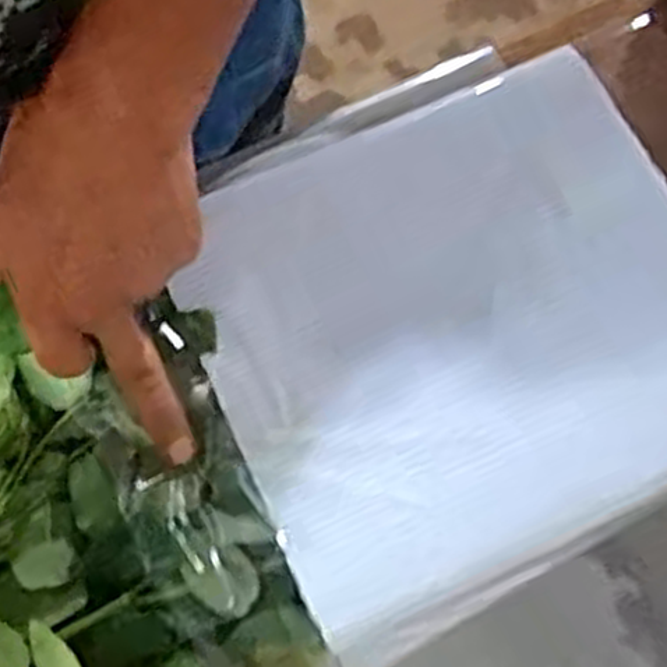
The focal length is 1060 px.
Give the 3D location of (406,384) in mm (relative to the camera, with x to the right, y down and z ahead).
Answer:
(30, 21, 473)

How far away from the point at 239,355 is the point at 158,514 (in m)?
0.078

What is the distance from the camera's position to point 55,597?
1.519 feet

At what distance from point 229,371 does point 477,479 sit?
0.114 m

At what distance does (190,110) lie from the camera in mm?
389

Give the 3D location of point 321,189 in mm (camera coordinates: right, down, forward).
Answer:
(-6, -69, 509)

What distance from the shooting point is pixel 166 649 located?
0.460m

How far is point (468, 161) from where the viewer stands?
0.495 m

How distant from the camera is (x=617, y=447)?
445 mm

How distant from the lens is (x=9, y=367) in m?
0.487

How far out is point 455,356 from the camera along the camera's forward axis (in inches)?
18.55

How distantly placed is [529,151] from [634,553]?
0.245 metres

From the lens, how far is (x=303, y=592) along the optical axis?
0.462m

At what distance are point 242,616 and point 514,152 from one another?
0.235m

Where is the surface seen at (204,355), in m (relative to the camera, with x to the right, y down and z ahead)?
(-0.058, 0.009, 0.479)

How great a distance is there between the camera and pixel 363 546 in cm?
46.2

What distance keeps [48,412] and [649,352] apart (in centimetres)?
25.7

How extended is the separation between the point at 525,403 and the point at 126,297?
0.168 meters
